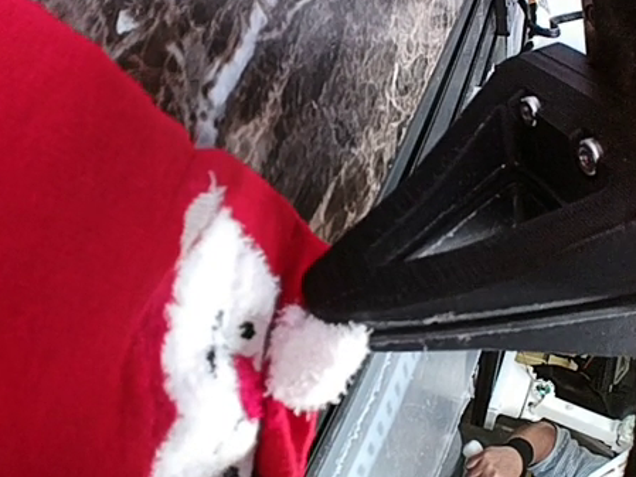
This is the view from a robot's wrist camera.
> Of the spot at (469, 372) and the spot at (453, 232), which has the smaller depth?
A) the spot at (453, 232)
B) the spot at (469, 372)
A
> Please tell me whether the spot at (309, 210) or the spot at (179, 159) is farther from the camera.
A) the spot at (309, 210)
B) the spot at (179, 159)
A
> I'd like the distance from the camera to the spot at (278, 363).
A) 88 mm
B) 128 mm
A
> Measure the spot at (278, 363) to the spot at (316, 74), straight line.
A) 42 mm
B) 68 mm
B
> I need the actual distance from the spot at (469, 372) to the spot at (179, 159), not the on-screen one.
A) 261 mm
B) 531 mm
B
> distance the spot at (309, 210) and the spot at (453, 232)
A) 75 mm
B) 38 mm
C) 151 mm
B
